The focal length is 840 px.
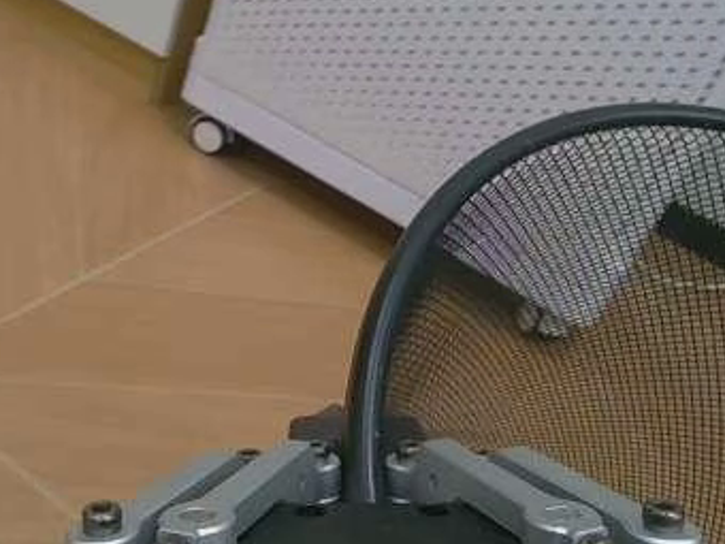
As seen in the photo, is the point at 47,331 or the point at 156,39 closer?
the point at 47,331

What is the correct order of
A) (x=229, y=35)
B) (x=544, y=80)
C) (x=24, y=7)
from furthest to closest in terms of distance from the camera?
(x=24, y=7), (x=229, y=35), (x=544, y=80)

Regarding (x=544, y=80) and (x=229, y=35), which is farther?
(x=229, y=35)

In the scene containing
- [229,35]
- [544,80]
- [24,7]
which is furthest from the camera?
[24,7]

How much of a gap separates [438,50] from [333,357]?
329 millimetres

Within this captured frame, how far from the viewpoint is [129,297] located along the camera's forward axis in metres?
0.787

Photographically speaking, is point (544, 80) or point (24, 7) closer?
point (544, 80)

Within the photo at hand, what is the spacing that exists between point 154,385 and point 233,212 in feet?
1.005

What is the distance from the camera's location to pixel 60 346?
703mm

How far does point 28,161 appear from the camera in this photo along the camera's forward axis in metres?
0.901

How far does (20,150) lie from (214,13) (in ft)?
0.888

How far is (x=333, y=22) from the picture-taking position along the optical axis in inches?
35.22

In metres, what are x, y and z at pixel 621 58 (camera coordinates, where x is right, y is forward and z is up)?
(0.240, 0.791, 0.200)

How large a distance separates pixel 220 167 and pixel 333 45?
0.225 m

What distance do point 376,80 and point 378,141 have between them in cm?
6.8

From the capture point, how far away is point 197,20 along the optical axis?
1.028 m

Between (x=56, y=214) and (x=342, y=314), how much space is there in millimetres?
313

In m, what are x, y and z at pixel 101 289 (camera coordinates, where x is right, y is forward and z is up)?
(-0.247, 0.783, -0.015)

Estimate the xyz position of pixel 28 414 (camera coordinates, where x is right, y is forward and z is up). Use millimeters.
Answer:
(-257, 636, -109)

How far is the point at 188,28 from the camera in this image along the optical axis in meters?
1.030

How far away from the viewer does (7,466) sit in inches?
23.35

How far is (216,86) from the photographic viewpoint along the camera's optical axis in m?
0.987

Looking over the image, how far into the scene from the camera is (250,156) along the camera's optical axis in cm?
107.2
